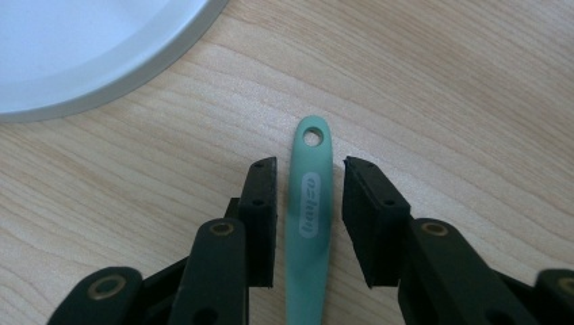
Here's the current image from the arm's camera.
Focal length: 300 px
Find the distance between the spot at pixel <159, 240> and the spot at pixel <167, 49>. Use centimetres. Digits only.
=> 8
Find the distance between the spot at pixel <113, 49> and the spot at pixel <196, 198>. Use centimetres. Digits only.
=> 7
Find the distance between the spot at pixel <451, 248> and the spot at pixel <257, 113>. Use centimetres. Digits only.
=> 9
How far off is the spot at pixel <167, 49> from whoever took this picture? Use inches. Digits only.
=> 4
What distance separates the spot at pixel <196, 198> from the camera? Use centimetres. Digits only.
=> 12
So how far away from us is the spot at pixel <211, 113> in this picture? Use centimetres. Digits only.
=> 12
